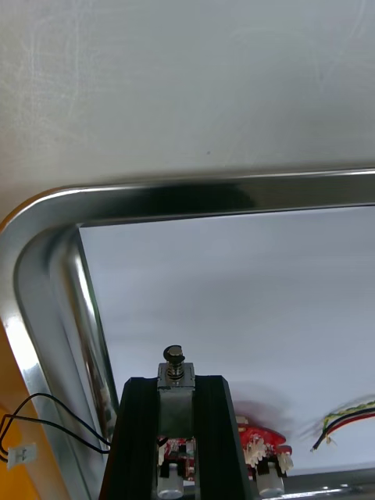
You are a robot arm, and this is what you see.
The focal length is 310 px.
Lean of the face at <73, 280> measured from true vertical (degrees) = 72
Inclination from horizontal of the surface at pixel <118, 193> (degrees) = 6
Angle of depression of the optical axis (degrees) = 64
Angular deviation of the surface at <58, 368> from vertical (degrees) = 26
